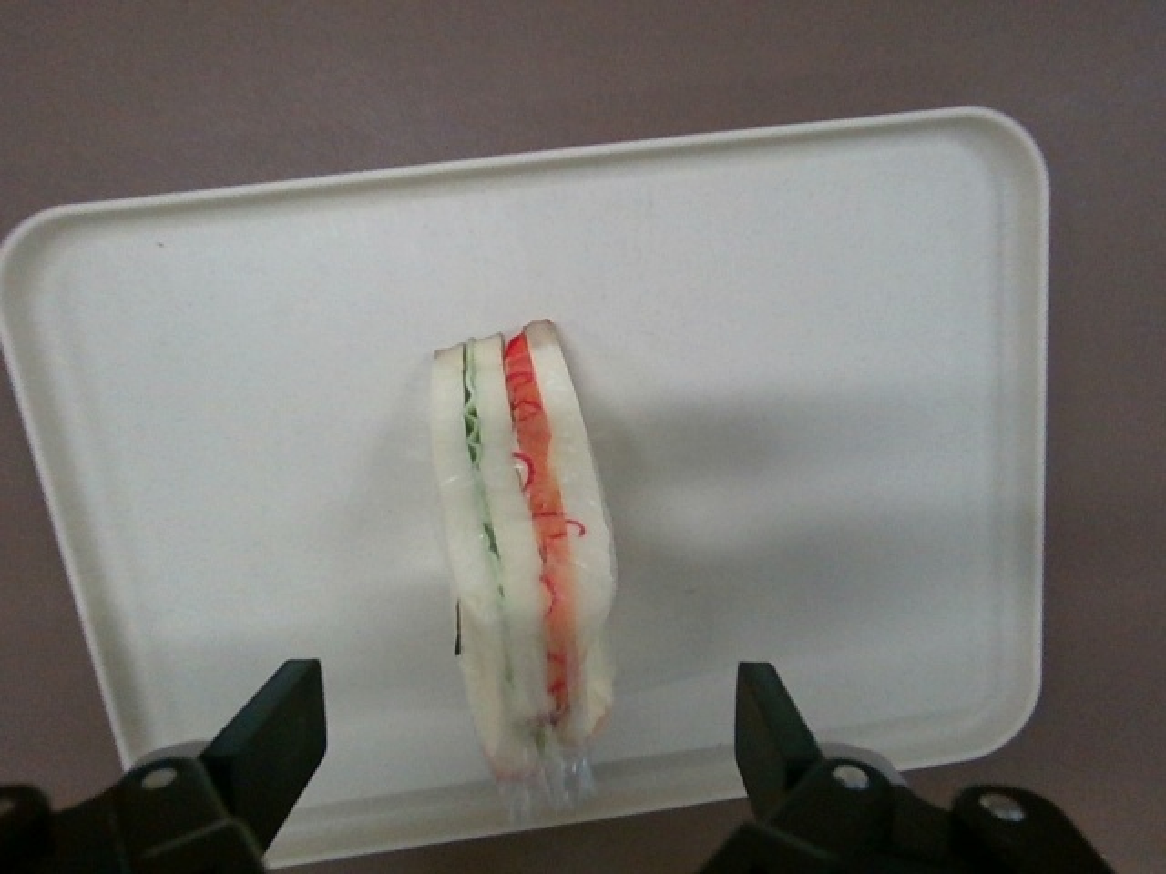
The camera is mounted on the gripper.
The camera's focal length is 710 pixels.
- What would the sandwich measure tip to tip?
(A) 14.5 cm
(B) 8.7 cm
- A
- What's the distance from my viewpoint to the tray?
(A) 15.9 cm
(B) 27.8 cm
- B
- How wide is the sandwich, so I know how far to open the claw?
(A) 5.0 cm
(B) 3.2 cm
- A
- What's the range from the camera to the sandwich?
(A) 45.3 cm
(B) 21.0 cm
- B
